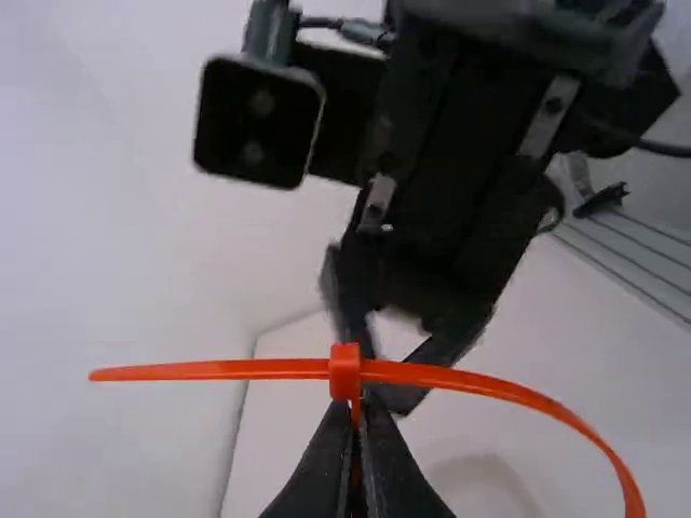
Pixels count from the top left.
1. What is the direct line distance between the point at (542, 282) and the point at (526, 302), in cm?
about 6.0 centimeters
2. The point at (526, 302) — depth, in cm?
about 71.4 centimeters
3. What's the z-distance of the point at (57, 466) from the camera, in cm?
about 40.7 centimeters
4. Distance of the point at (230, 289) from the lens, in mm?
about 939 millimeters
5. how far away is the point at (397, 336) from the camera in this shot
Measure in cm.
about 77.9 centimeters
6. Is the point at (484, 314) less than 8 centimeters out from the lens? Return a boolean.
false
